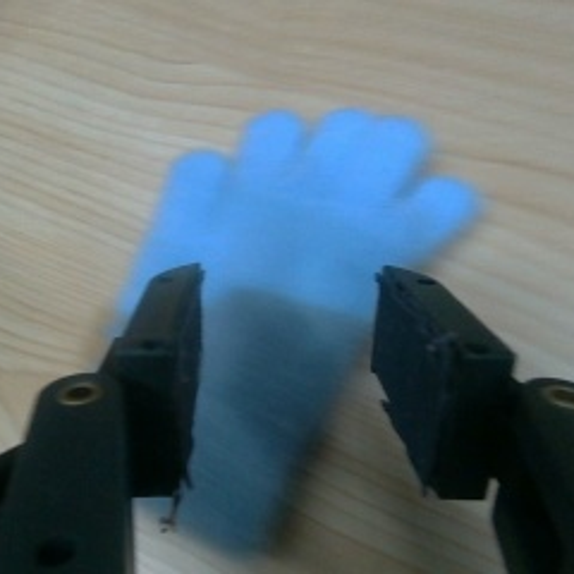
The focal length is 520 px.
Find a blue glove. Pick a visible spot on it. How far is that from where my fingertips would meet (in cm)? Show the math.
Where the fingertips would meet: pixel (279, 326), depth ~ 11.2 cm
Blue glove: pixel (292, 216), depth ~ 14.6 cm
Ahead = object depth - fingertip depth = 14.6 - 11.2 = 3.4 cm
Right of the fingertips ~ 0.7 cm
Down from the fingertips ~ -2.8 cm
Total distance = sqrt(ahead**2 + right**2 + down**2) = sqrt(3.4**2 + 0.7**2 + (-2.8)**2) = 4.5 cm
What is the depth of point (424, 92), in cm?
17.0
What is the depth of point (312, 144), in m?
0.159
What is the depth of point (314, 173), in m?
0.153
